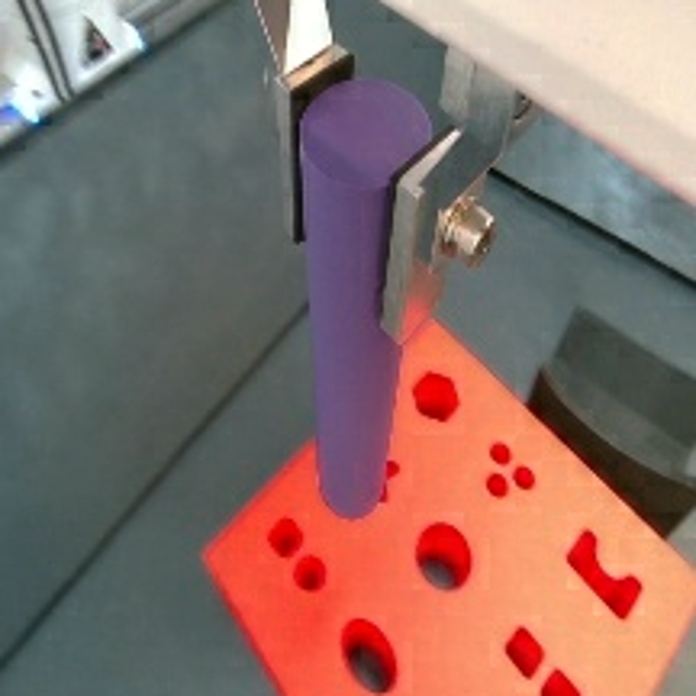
Does pixel (275, 27) or pixel (513, 314) sit farther from the camera?
[A] pixel (513, 314)
[B] pixel (275, 27)
[A]
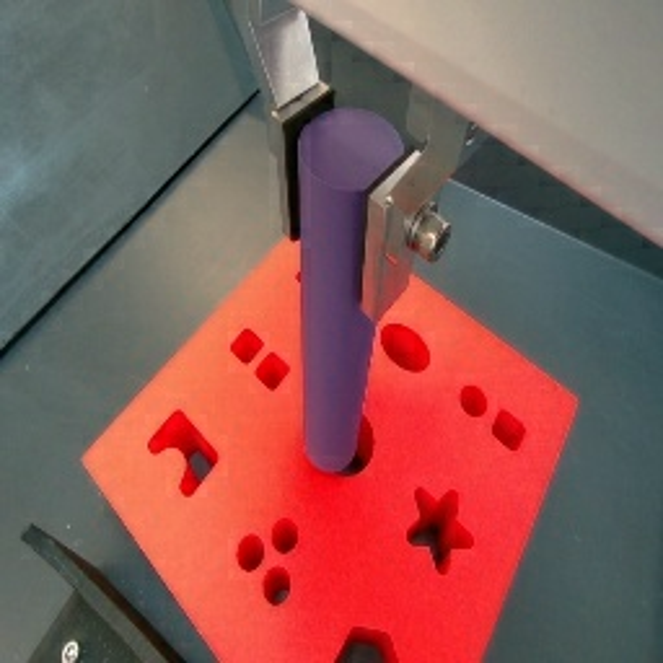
Does pixel (76, 306) or pixel (55, 555) sit farther from the camera?
[A] pixel (76, 306)
[B] pixel (55, 555)
[A]
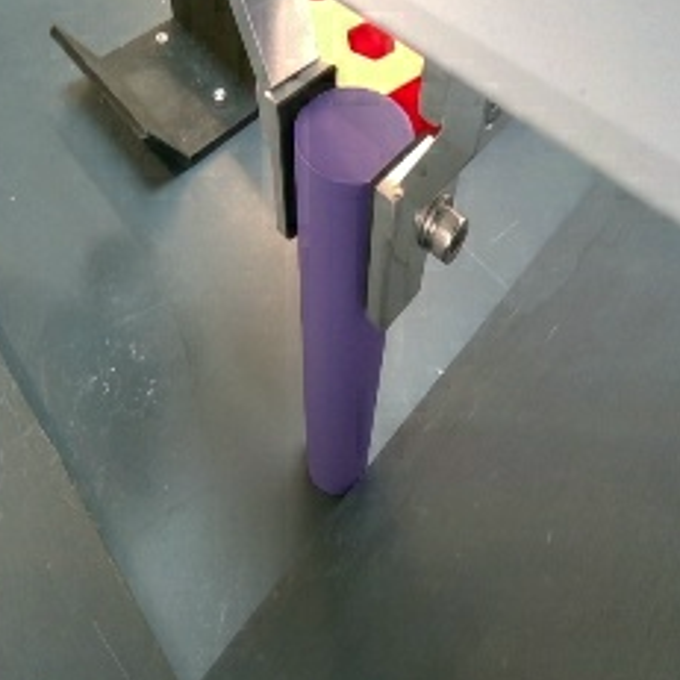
Does pixel (390, 236) or pixel (210, 154) sit farther from the camera?
[A] pixel (210, 154)
[B] pixel (390, 236)
[A]
